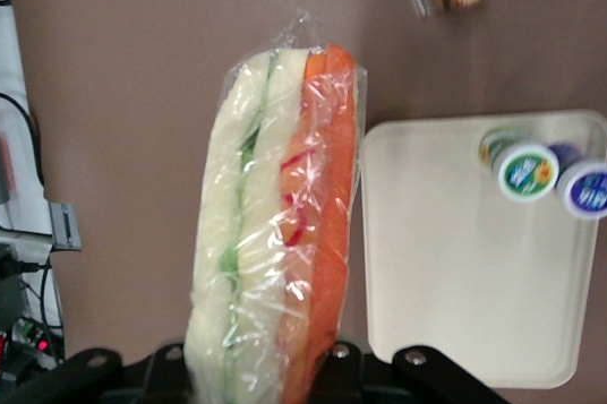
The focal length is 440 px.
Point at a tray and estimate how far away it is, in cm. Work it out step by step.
Position in the image: (444, 254)
Edges: (365, 249), (593, 249)
Span in pixels = 593 - 365 = 228 px
Physical span: about 27.1 cm
Depth = focal length * physical span / span in pixels = 440 * 27.1 / 228 = 52.3 cm
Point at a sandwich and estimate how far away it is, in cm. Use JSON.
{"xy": [275, 232], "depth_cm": 10.6}
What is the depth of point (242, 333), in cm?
9.7
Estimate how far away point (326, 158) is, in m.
0.116
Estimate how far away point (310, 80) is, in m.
0.127
